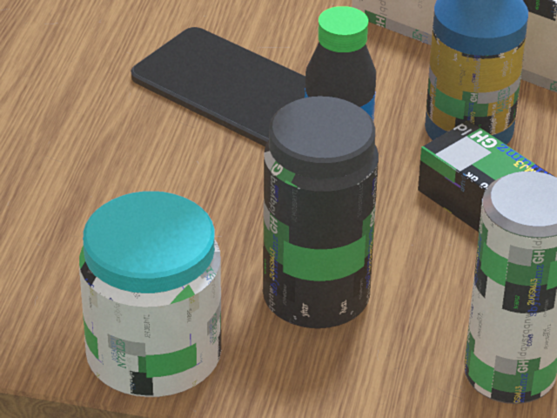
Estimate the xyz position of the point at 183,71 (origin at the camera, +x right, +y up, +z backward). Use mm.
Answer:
(-66, 95, -1264)

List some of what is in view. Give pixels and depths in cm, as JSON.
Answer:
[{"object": "jar", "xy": [150, 293], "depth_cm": 98.8}, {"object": "phone", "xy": [220, 81], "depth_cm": 125.6}]

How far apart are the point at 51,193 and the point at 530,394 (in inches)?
13.45

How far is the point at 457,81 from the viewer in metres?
1.177

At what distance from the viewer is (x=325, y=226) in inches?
40.35

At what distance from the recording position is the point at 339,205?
101.7 cm

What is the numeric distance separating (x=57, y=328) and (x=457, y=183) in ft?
0.871

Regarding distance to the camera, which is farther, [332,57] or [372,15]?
[372,15]

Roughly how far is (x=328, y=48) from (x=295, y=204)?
129 mm

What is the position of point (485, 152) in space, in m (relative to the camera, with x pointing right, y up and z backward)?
(0.130, 0.035, -1.154)

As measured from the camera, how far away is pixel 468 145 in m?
1.159

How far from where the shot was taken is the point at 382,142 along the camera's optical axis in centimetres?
122.1

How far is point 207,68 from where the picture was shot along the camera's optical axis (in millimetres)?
1267

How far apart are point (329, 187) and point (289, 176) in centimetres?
2.3

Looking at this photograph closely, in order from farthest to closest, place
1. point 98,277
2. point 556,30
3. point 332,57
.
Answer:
point 556,30, point 332,57, point 98,277

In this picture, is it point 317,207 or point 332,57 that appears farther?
point 332,57

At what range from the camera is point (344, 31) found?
3.597 ft

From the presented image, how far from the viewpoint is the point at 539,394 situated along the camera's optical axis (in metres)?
1.035
